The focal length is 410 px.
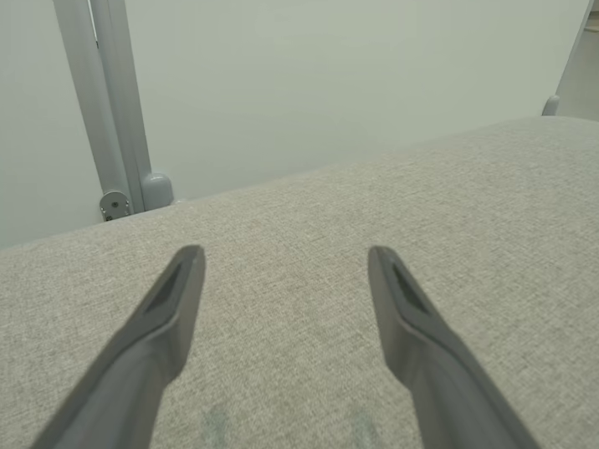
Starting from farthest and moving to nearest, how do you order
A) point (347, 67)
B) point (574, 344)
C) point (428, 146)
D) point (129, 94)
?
1. point (347, 67)
2. point (129, 94)
3. point (428, 146)
4. point (574, 344)

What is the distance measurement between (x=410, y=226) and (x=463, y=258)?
0.038m

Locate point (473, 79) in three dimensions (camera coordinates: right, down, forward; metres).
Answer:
(0.342, -0.286, 0.832)

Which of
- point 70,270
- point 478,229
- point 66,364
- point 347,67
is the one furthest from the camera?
point 347,67

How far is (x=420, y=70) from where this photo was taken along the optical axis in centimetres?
74.1

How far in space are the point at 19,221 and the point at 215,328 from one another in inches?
17.13

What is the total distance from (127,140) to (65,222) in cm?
13.2

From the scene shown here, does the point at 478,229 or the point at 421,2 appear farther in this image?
the point at 421,2

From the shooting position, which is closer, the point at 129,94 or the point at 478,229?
the point at 478,229

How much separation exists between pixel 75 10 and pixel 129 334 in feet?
1.537

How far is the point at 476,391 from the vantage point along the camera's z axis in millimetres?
69

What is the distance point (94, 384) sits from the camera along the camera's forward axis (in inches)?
2.45

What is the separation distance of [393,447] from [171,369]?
8.6cm

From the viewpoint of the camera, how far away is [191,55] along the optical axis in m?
0.511

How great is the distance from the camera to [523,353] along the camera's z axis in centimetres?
16.4

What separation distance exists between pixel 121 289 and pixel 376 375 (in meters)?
0.119

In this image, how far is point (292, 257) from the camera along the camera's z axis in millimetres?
212

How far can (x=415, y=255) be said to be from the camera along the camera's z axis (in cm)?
21.7

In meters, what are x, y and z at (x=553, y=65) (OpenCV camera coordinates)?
(0.577, -0.362, 0.961)

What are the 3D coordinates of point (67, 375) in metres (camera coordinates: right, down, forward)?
(-0.085, 0.056, 0.142)

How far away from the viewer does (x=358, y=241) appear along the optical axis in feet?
0.748

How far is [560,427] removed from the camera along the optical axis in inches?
5.42

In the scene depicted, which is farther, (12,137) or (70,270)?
(12,137)
